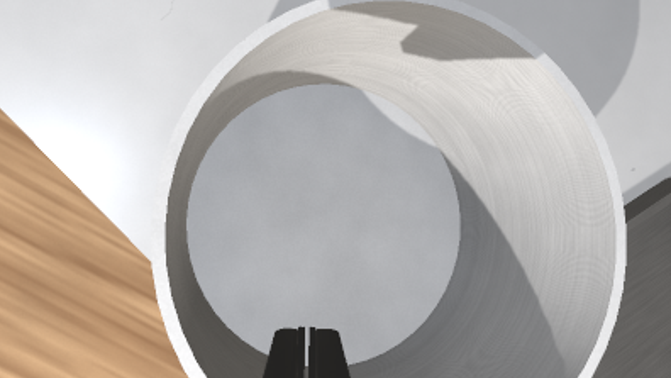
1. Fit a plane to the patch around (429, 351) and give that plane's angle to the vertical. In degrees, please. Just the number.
2
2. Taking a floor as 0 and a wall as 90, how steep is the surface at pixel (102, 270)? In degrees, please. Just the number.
0
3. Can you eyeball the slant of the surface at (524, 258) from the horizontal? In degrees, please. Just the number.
89
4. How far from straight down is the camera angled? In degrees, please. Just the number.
14
